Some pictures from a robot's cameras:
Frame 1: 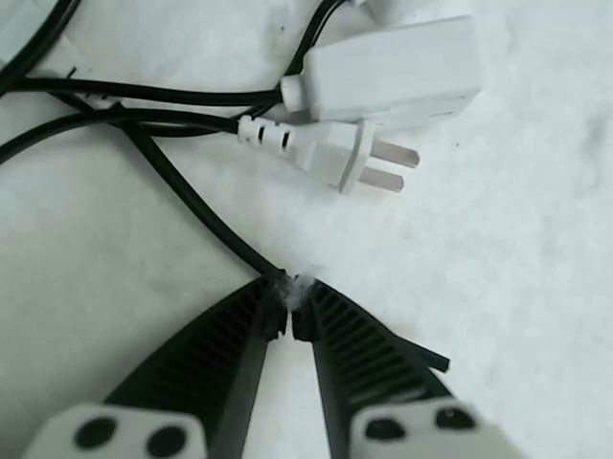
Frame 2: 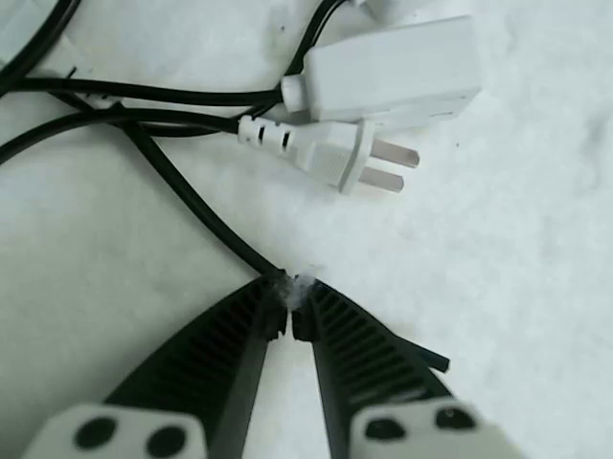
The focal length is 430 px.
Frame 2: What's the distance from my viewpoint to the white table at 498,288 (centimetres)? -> approximately 14.3 centimetres
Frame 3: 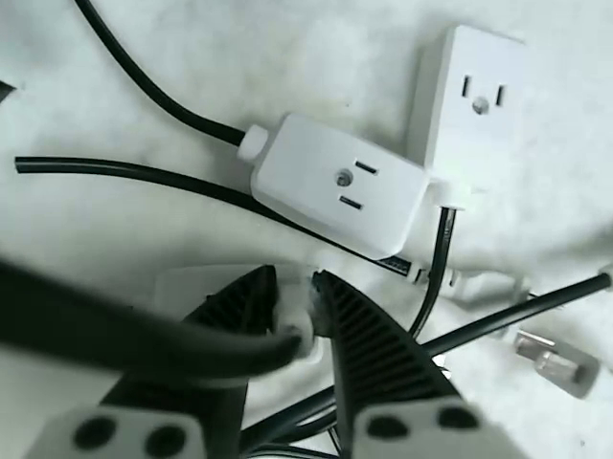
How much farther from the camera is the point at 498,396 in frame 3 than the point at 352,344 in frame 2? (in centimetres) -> 4.3 centimetres
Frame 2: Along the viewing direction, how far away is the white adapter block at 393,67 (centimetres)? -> approximately 12.6 centimetres
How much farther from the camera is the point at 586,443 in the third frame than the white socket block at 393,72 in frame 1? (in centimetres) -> 2.0 centimetres
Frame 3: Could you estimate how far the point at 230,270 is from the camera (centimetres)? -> approximately 13.3 centimetres
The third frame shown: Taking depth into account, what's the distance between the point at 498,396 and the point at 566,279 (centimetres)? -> approximately 4.6 centimetres
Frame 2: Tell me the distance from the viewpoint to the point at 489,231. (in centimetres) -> approximately 14.5 centimetres
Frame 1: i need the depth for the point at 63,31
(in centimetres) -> approximately 13.8 centimetres
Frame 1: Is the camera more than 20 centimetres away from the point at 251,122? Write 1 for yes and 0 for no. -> 0
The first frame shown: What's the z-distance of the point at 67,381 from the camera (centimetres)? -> approximately 13.0 centimetres
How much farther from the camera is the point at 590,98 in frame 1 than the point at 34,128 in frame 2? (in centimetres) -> 2.0 centimetres
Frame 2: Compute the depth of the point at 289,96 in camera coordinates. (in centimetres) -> approximately 13.7 centimetres
